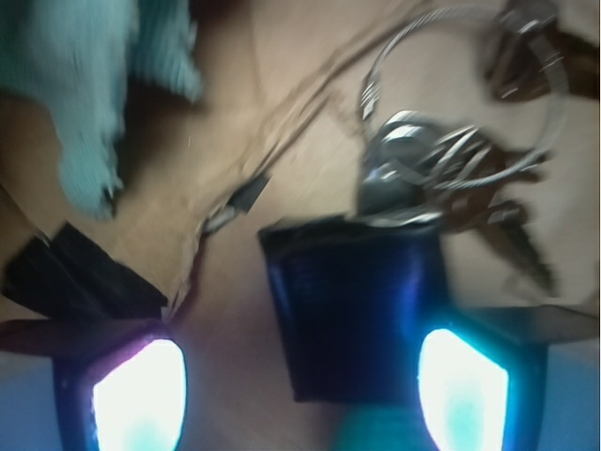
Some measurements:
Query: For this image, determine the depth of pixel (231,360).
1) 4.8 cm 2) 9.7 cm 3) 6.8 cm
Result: 2
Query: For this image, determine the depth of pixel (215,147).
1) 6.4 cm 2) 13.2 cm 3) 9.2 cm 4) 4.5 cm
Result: 3
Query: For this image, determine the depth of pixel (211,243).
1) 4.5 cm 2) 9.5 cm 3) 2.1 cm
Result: 2
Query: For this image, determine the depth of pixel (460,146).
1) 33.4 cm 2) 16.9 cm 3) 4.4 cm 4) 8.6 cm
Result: 4
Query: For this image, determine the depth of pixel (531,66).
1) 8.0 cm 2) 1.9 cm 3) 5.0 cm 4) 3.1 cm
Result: 1
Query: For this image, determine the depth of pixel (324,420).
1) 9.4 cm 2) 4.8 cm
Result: 1
